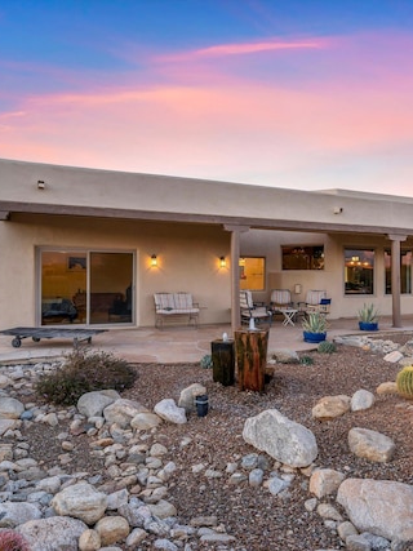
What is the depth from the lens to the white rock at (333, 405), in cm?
423.4
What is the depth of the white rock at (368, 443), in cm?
329.3
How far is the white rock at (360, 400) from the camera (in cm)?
431.6
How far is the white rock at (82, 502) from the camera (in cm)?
277.5
